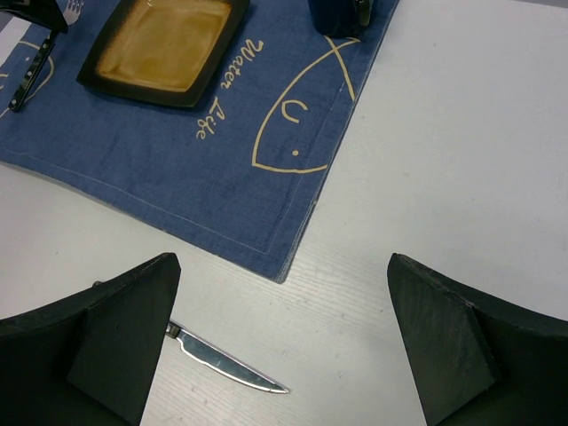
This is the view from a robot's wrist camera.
How far does the placemat at (225,173) sit from the gripper fingertips in cm? Something like 25.7 centimeters.
is the plate at (156,52) on the gripper's right side No
Should you shift left or right to be lined up with the knife at (200,350)? For the knife at (200,350), it's left.
Tell me how far into the scene the dark blue mug at (338,18) sits, measured from the camera. [cm] That's 40.4 centimeters.
